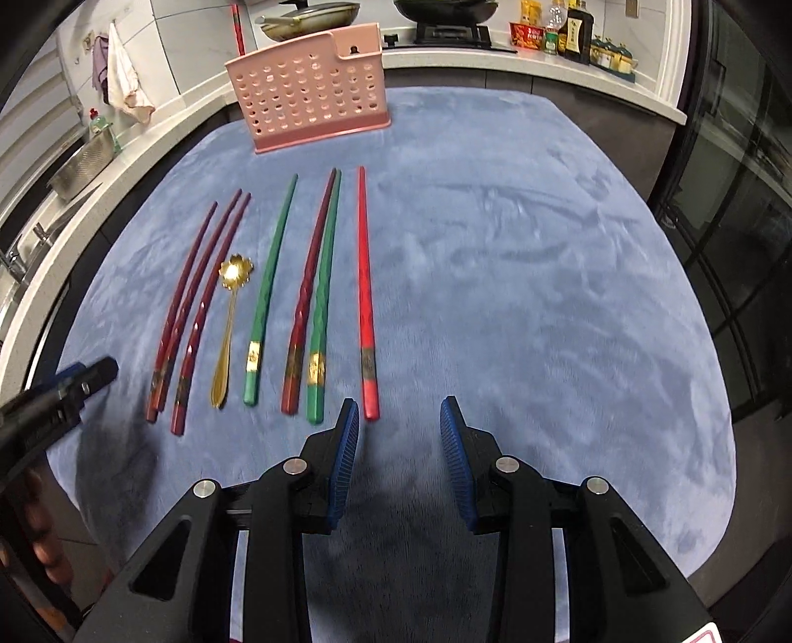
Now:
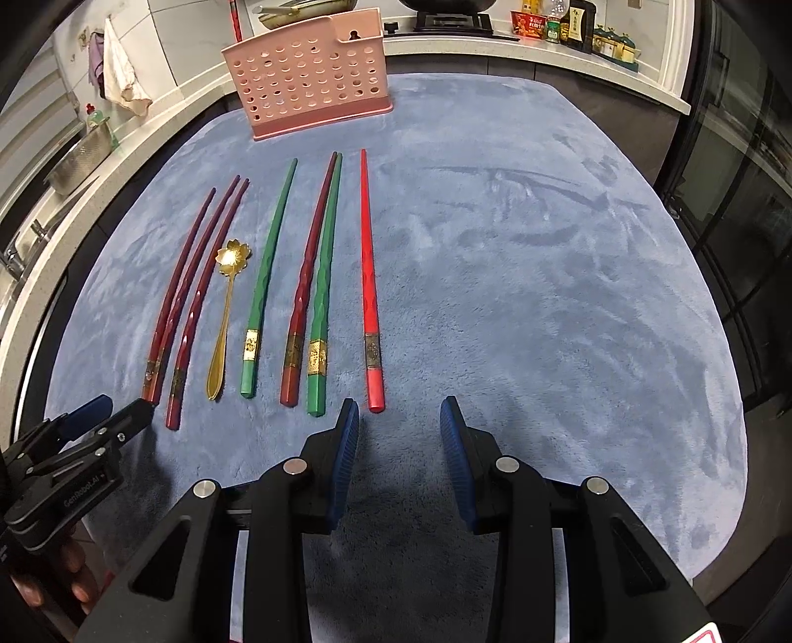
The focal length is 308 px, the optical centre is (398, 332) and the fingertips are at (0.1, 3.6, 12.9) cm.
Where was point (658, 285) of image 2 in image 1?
[646, 299]
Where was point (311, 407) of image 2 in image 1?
[310, 415]
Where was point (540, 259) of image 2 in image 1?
[529, 276]
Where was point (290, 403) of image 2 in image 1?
[291, 412]
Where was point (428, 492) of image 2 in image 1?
[419, 497]
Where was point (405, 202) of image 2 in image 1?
[401, 219]
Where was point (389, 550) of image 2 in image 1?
[382, 551]
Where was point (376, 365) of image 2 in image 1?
[371, 377]
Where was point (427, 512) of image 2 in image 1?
[419, 515]
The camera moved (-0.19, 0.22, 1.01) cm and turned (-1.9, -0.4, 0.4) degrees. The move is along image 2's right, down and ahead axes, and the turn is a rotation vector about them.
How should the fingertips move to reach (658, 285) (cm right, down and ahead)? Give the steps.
Same point in image 1: (646, 299)
Lens distortion: too large to triangulate
Depth by eye ≈ 15.7 cm
Right of the camera ≈ 18.5 cm
Down from the camera ≈ -3.3 cm
From the fingertips = (right, down, depth) − fingertips = (18.5, -3.3, 15.7) − (0.1, 3.6, 12.9) = (18.4, -6.9, 2.8) cm
Between the fingers? no
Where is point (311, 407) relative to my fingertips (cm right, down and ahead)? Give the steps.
Same point in image 1: (310, 415)
Lens distortion: small
Corrected for the turn = (310, 415) rotated by (1.9, 0.4, -0.4) degrees = (314, 405)
Parallax in x = 314 − 311 = 3 px, too small to triangulate
Depth by eye ≈ 14.3 cm
Right of the camera ≈ -4.2 cm
Down from the camera ≈ 3.7 cm
From the fingertips = (right, down, depth) − fingertips = (-4.2, 3.7, 14.3) − (0.1, 3.6, 12.9) = (-4.3, 0.1, 1.4) cm
Between the fingers? maybe
